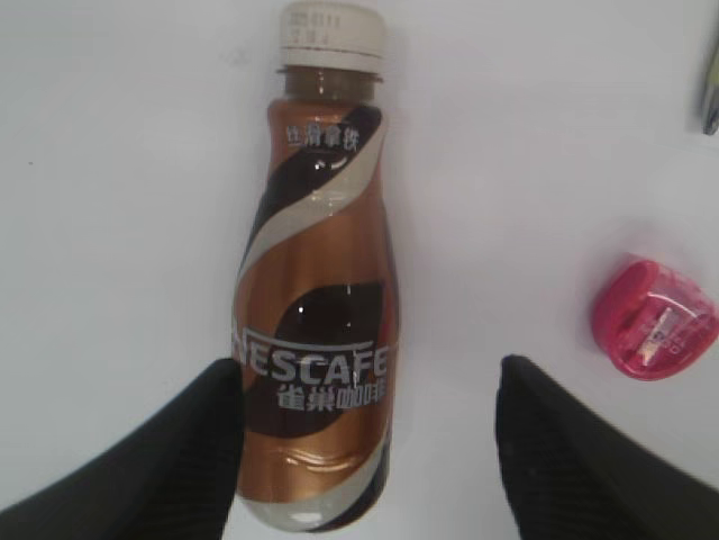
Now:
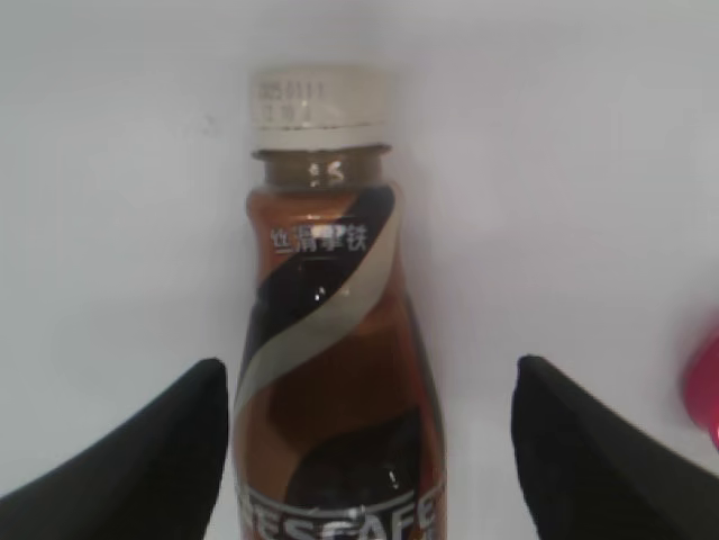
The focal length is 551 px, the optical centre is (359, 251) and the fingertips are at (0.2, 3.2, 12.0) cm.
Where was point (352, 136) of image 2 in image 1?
[356, 62]
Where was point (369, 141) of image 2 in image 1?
[368, 68]
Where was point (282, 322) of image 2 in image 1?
[286, 201]
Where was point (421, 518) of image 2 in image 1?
[376, 366]
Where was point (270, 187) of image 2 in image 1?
[288, 95]
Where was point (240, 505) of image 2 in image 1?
[236, 349]
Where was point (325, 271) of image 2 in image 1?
[324, 163]
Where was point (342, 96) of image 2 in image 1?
[353, 29]
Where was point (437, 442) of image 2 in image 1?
[394, 314]
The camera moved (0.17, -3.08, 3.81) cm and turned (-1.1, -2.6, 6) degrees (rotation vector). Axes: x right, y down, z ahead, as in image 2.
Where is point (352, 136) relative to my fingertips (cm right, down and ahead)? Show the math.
Match in image 1: (356, 62)
Lens distortion: small
With the camera's turn undone = (356, 62) rotated by (1.1, 2.6, -6) degrees = (361, 50)
Shift in y = 50 - 136 = -86 px
Pixels from centre = 50 - 251 = -201 px
Depth = (focal length * move down - pixels from centre * move ahead) / shift = (551 * (-3.08) - (-201) * 3.81) / (-86) = (-1697.08 - (-765.81)) / (-86) = -931.27 / (-86) = 10.8 cm
Right of the camera = (x - centre x) * depth / focal length = (352 - 359) * 10.8 / 551 = -0.1 cm
Down from the camera = (y - centre y) * depth / focal length = (136 - 251) * 10.8 / 551 = -2.3 cm
Offset = (right, down, depth) - fingertips = (-0.1, -2.3, 10.8) - (0.2, 3.2, 12.0) = (-0.3, -5.5, -1.2) cm
Between the fingers? no
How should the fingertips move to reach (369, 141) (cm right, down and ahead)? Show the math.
Match in image 1: (368, 68)
Lens distortion: small
With the camera's turn undone = (368, 68) rotated by (1.1, 2.6, -6) degrees = (373, 55)
Shift in y = 55 - 141 = -86 px
Pixels from centre = 55 - 251 = -196 px
Depth = (focal length * move down - pixels from centre * move ahead) / shift = (551 * (-3.08) - (-196) * 3.81) / (-86) = (-1697.08 - (-746.76)) / (-86) = -950.32 / (-86) = 11.1 cm
Right of the camera = (x - centre x) * depth / focal length = (369 - 359) * 11.1 / 551 = 0.2 cm
Down from the camera = (y - centre y) * depth / focal length = (141 - 251) * 11.1 / 551 = -2.2 cm
Offset = (right, down, depth) - fingertips = (0.2, -2.2, 11.1) - (0.2, 3.2, 12.0) = (0.0, -5.4, -0.9) cm
Between the fingers? no
